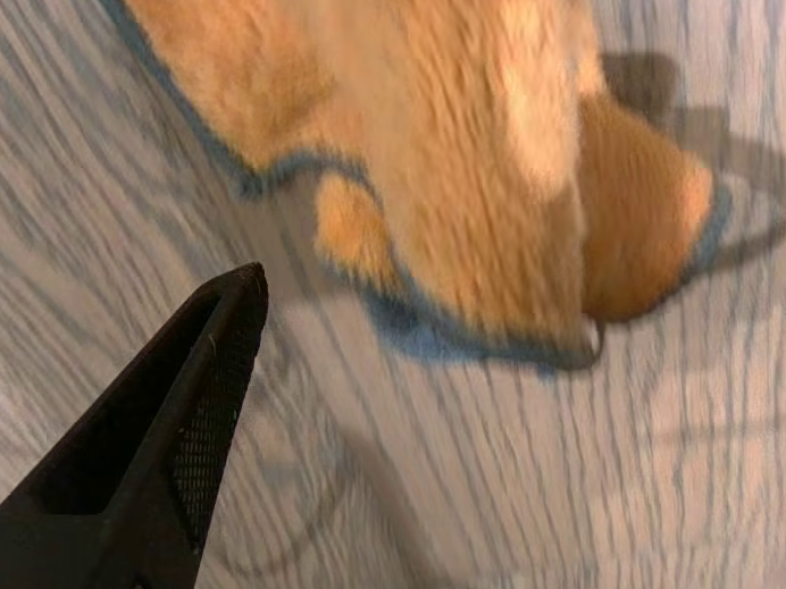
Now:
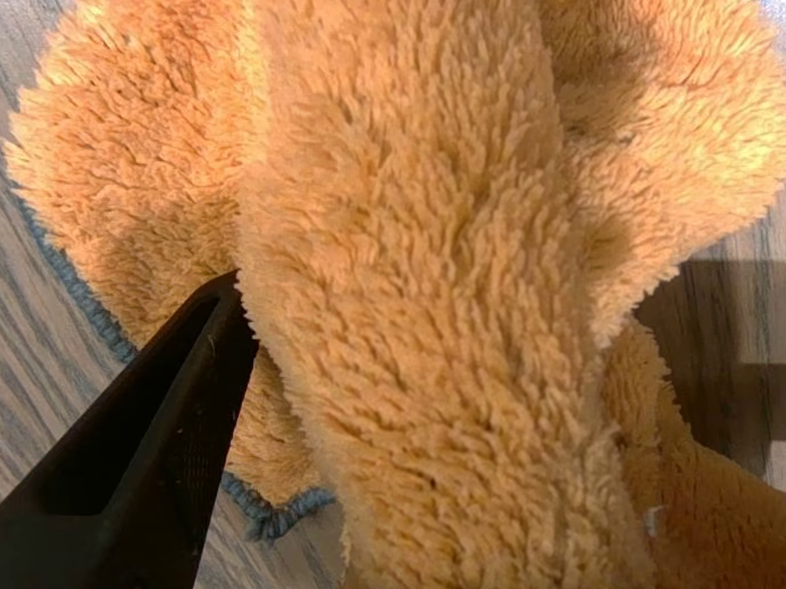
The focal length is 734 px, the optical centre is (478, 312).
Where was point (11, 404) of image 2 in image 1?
[10, 63]
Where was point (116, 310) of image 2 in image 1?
out of view
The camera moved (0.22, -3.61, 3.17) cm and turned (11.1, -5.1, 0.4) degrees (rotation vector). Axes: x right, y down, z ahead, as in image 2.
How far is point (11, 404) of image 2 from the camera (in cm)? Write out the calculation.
In image 1: (10, 63)
Lens distortion: small
Without the rotation = (10, 63) rotated by (-11.1, 5.1, -0.4) degrees = (114, 224)
Parallax in y = 224 - 404 = -180 px
Pixels from centre = 224 - 312 = -88 px
Depth = (focal length × move down - pixels from centre × move ahead) / parallax = (734 × (-3.61) - (-88) × 3.17) / (-180) = (-2649.74 - (-278.96)) / (-180) = -2370.78 / (-180) = 13.2 cm
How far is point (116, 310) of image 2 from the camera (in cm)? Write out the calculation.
In image 1: out of view, so can't triangulate
Depth by eye ≈ 11.5 cm
